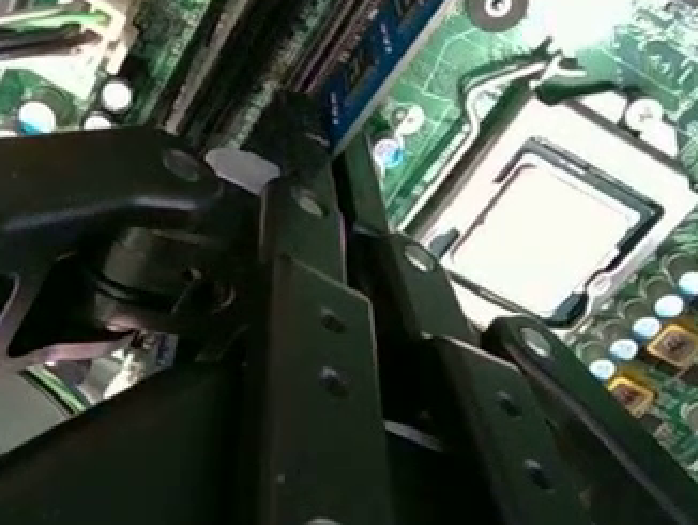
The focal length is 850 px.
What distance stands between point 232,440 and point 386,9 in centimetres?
10.0

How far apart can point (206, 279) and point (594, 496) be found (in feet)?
0.186

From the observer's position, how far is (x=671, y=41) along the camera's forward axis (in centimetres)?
17.3

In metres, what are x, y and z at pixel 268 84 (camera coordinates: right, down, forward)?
(-0.017, -0.037, 0.172)

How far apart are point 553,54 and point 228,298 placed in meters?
0.092

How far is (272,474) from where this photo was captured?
0.233 feet

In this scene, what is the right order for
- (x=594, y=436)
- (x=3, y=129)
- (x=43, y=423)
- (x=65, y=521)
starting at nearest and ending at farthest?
(x=65, y=521), (x=594, y=436), (x=3, y=129), (x=43, y=423)

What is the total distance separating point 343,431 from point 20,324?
0.047m

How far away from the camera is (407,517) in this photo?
0.086 meters

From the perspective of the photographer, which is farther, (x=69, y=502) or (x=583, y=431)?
(x=583, y=431)

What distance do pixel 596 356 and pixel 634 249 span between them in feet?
0.098

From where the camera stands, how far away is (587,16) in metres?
0.170

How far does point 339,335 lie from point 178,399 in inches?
0.78

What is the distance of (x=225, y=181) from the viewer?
126 millimetres

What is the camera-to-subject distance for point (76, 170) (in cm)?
10.1

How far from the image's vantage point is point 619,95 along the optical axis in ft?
0.581

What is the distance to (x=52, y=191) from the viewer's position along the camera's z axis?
9.5 cm

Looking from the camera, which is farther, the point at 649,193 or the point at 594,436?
the point at 649,193

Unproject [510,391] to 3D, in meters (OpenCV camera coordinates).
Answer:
(0.018, 0.015, 0.102)

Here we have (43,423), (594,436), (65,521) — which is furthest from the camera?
(43,423)

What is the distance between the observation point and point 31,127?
0.170m

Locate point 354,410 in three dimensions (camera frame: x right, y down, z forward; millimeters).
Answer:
(0, 14, 85)

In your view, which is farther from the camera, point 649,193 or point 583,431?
point 649,193
